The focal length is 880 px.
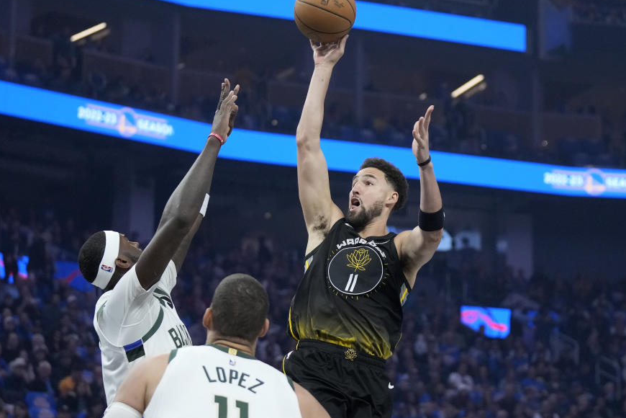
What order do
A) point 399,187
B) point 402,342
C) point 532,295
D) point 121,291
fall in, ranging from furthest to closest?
point 532,295
point 402,342
point 399,187
point 121,291

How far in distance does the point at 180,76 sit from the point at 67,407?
13.0 m

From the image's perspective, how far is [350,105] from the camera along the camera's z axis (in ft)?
80.8

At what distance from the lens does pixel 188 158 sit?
70.8ft

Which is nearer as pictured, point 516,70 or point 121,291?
point 121,291

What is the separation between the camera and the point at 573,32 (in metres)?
25.9

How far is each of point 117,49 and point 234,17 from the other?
10.5 ft

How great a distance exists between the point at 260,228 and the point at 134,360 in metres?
20.5

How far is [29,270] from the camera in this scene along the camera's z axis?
50.7ft

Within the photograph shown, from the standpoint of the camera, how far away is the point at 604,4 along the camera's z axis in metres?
26.7

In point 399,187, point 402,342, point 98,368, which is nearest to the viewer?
point 399,187

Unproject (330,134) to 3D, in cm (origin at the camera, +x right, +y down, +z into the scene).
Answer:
(44, -187, 2208)

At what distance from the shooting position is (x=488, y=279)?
22233 millimetres

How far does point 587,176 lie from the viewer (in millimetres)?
24180

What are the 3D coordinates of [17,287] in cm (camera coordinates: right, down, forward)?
(-487, 130, 1455)

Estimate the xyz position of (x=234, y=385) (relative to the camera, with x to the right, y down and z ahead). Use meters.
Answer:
(-0.27, 0.61, 3.07)

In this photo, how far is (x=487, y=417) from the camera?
16.1 m

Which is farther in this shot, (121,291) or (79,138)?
(79,138)

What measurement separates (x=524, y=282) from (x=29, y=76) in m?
13.1

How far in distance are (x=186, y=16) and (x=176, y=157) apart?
15.1 feet

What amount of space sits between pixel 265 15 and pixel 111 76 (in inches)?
174

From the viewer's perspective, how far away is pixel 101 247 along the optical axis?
14.8 ft

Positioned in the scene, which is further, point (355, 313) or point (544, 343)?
point (544, 343)
